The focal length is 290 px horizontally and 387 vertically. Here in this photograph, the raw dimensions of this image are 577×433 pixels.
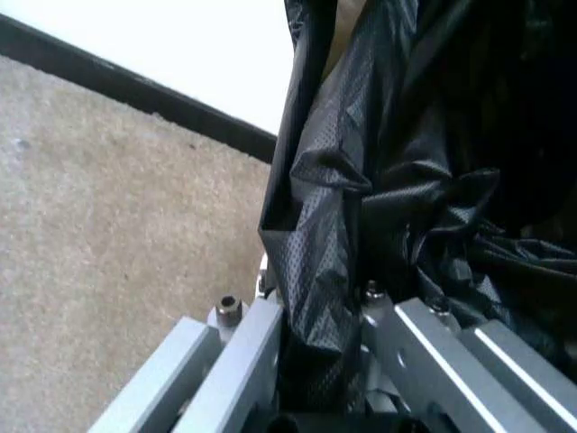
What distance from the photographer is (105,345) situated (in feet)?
1.135

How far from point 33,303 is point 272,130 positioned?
15.45 inches

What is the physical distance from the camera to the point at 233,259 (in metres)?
0.463

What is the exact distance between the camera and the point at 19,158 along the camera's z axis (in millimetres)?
405

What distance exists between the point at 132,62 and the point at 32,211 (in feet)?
0.747

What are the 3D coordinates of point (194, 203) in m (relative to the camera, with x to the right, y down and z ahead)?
(-0.153, -0.021, 0.480)

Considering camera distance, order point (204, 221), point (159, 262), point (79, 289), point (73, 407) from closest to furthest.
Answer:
point (73, 407), point (79, 289), point (159, 262), point (204, 221)

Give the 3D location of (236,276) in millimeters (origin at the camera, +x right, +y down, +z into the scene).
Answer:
(-78, 64, 452)

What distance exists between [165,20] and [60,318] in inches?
13.32

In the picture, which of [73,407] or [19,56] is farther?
[19,56]

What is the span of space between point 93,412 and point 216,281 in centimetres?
18.3

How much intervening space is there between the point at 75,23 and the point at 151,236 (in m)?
0.281

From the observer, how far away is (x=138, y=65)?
19.05 inches

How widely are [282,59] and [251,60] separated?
51 millimetres

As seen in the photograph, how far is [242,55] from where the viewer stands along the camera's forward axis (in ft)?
1.518

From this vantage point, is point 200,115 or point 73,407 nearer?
point 73,407

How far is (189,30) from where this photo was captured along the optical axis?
0.445 meters

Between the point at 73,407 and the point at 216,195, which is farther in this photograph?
the point at 216,195

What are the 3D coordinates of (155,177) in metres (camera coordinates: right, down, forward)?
(-0.215, -0.053, 0.475)

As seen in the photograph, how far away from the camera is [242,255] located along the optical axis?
0.471 metres

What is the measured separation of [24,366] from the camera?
1.014ft

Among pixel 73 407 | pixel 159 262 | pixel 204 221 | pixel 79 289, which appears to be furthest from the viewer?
pixel 204 221

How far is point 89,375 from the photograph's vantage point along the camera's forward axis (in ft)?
1.075
